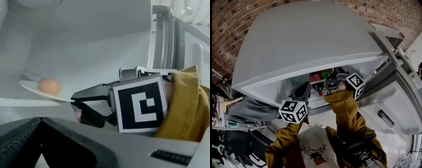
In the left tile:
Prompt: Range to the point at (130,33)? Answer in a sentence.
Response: That's 324 mm.

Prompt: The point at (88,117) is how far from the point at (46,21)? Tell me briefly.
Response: Around 295 mm, point to point.

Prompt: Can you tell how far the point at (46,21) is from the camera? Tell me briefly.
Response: Looks like 311 mm.

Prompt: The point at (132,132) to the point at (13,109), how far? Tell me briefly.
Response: Around 462 mm.

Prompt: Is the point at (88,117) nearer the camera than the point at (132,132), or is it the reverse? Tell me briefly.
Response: Should be the point at (132,132).

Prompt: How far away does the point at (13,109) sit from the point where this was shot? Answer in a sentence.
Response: Its depth is about 404 mm.

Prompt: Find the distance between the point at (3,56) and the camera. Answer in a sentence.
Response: It's 310 mm away.

